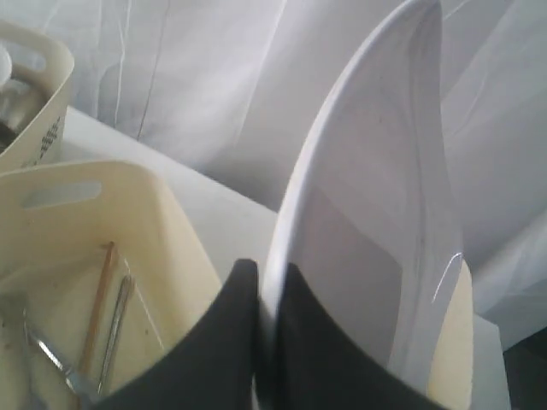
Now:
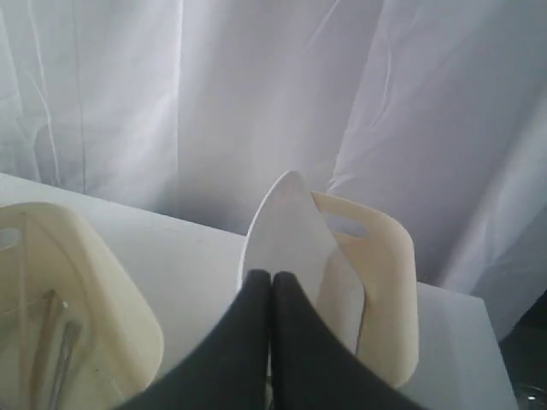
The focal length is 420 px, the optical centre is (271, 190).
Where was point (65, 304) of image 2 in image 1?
[125, 261]
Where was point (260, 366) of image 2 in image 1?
on the gripper
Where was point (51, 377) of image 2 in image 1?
[106, 328]
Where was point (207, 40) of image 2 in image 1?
[311, 22]
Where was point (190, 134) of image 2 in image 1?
[262, 109]
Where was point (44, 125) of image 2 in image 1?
[116, 62]
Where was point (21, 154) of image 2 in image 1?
[84, 85]
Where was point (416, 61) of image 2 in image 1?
[519, 95]
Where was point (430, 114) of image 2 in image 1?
[512, 149]
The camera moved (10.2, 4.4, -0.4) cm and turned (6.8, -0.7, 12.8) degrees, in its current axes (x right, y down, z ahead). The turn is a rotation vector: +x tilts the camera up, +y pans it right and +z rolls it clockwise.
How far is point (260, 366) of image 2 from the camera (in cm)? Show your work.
In image 1: it moves with the camera, so can't triangulate
Estimated depth ~ 7.2 cm
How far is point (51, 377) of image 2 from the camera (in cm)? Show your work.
In image 1: (106, 328)
Lens distortion: small
Corrected for the turn = (106, 328) rotated by (-6.8, 0.7, -12.8) degrees = (145, 420)
Shift in x = 145 - 51 = 94 px
Pixels from centre = 145 - 271 = -126 px
Depth = (focal length * move right - pixels from centre * move ahead) / shift = (420 * 10.2 - (-126) * (-0.4)) / 94 = (4284 - 50.4) / 94 = 4233.6 / 94 = 45.0 cm
